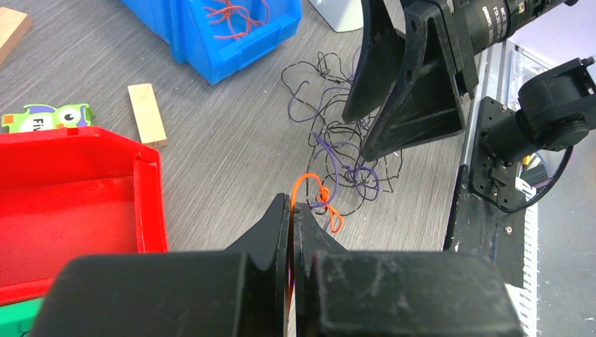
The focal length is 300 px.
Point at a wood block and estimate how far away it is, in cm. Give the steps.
Position in the image: (152, 133)
Edge pixels: (136, 118), (159, 112)
Span in the image = √((159 − 136)² + (118 − 112)²) = 24 px
Physical span ≈ 2.4 cm
Distance from the camera = focal length × physical span ÷ span in the image = 300 × 2.4 ÷ 24 = 30.0 cm
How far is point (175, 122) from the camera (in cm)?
34.4
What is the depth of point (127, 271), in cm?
3.4
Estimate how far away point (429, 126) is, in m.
0.24
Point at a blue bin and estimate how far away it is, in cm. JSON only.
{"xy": [176, 19], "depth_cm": 31.6}
